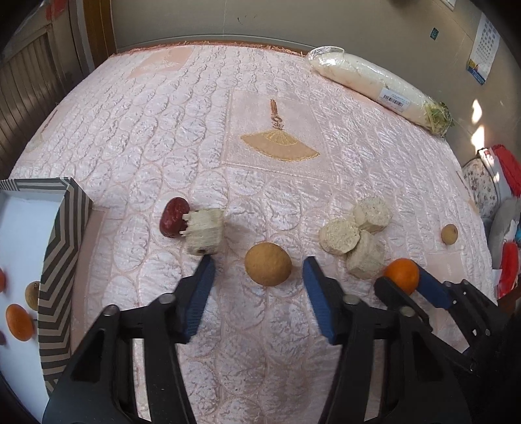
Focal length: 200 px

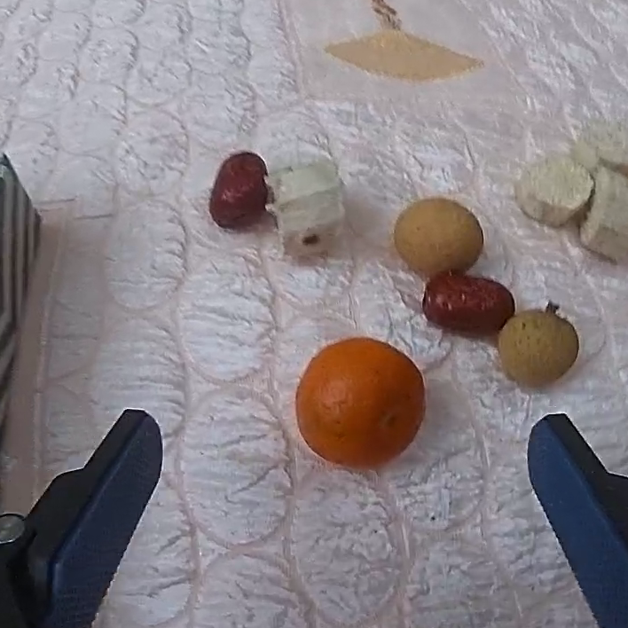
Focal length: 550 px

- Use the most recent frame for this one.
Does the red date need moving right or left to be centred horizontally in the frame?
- left
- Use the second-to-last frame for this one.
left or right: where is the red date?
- left
